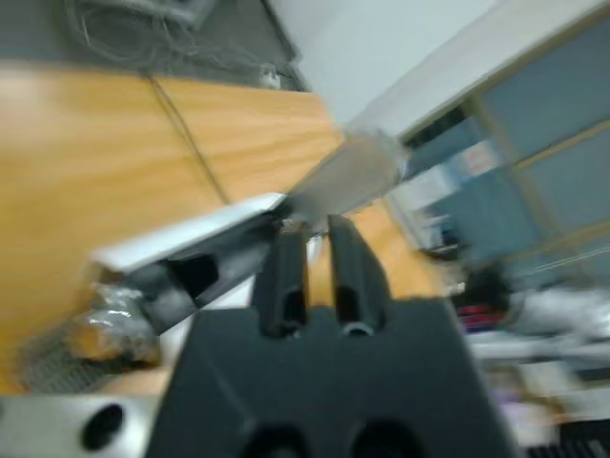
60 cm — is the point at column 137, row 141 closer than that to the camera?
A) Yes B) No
A) Yes
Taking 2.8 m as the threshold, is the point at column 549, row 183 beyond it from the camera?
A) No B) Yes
A) No
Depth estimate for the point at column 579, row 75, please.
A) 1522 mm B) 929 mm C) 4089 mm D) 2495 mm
A) 1522 mm
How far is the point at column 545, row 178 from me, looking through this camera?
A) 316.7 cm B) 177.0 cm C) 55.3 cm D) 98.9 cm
B) 177.0 cm
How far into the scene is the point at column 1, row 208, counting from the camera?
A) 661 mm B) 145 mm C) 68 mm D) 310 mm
D) 310 mm
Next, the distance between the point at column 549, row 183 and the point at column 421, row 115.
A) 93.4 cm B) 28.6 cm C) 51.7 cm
A) 93.4 cm
